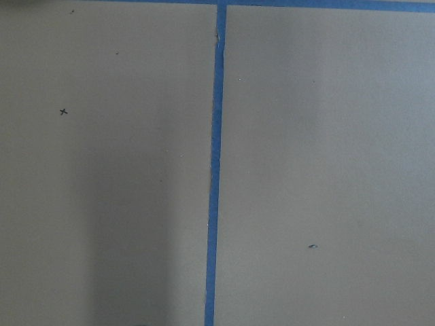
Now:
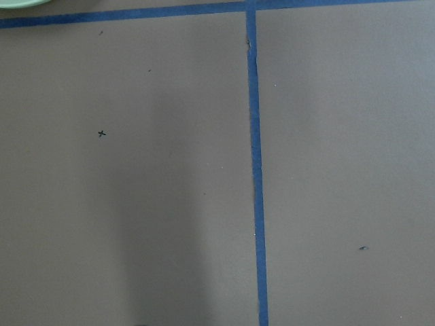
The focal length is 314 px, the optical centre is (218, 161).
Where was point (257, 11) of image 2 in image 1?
[228, 6]
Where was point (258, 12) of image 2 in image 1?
[229, 7]
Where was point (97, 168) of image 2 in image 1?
[56, 146]
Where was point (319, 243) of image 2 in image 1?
[270, 238]
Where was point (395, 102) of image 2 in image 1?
[353, 107]
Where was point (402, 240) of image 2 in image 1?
[350, 242]
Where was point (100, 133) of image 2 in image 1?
[62, 111]
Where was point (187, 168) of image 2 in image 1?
[147, 154]
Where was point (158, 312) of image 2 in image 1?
[105, 295]
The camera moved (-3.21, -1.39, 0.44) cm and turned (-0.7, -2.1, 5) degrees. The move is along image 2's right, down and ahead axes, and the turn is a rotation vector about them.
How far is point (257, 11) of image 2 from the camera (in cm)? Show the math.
Same point in image 1: (228, 6)
Lens distortion: small
Without the rotation = (228, 6) rotated by (0.7, 2.1, -5) degrees = (226, 0)
Disparity in x = 226 - 257 = -31 px
Pixels from centre = 226 - 218 = 8 px
Depth = (focal length · move right - pixels from centre · move ahead) / disparity = (314 · (-3.21) - 8 · 0.44) / (-31) = (-1007.94 - 3.52) / (-31) = -1011.46 / (-31) = 32.6 cm
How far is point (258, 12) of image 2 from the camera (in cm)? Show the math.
Same point in image 1: (229, 7)
Lens distortion: small
Without the rotation = (229, 7) rotated by (0.7, 2.1, -5) degrees = (227, 1)
Disparity in x = 227 - 258 = -31 px
Pixels from centre = 227 - 218 = 9 px
Depth = (focal length · move right - pixels from centre · move ahead) / disparity = (314 · (-3.21) - 9 · 0.44) / (-31) = (-1007.94 - 3.96) / (-31) = -1011.9 / (-31) = 32.6 cm
